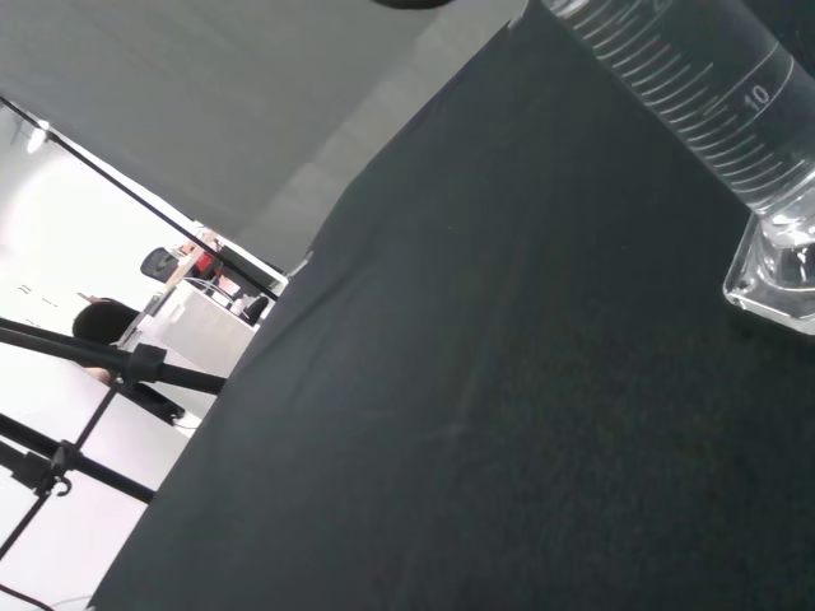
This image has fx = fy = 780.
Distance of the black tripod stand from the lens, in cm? 83.5 cm.
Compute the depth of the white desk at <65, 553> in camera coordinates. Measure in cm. 211.0 cm.
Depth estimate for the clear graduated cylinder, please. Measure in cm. 15.0 cm.
